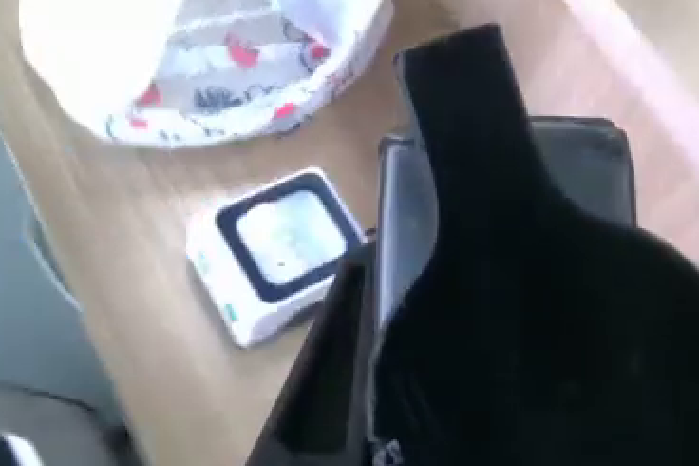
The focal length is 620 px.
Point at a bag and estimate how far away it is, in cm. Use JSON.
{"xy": [194, 48], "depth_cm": 57.5}
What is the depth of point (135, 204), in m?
0.496
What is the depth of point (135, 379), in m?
0.441
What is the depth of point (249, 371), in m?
0.471
